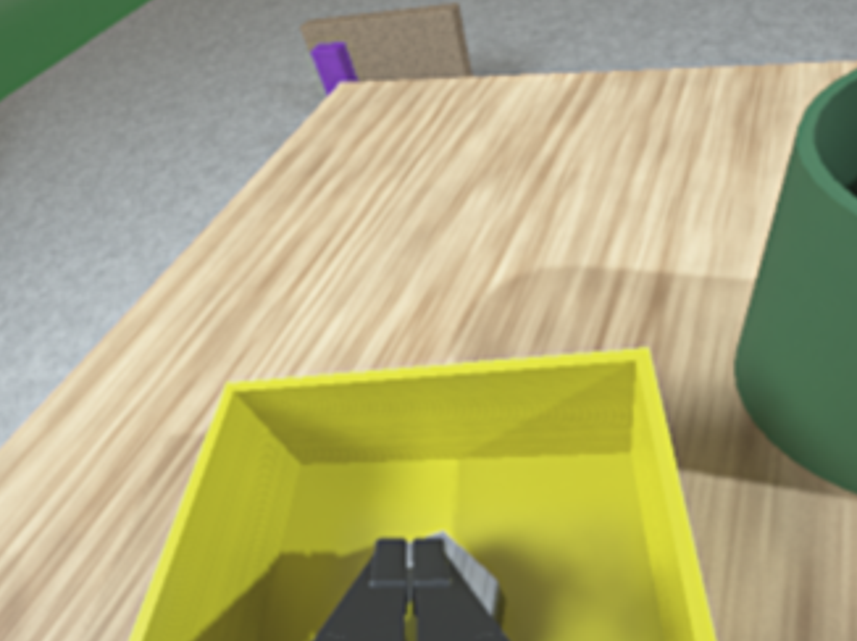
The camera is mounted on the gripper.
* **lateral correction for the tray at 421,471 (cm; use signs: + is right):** +0.4
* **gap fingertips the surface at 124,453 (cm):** 14.9
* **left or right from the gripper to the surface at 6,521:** left
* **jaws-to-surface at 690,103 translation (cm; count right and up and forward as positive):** (+13.8, +15.0, +15.3)
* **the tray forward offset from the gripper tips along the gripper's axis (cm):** 5.2
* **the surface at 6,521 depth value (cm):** 21.1
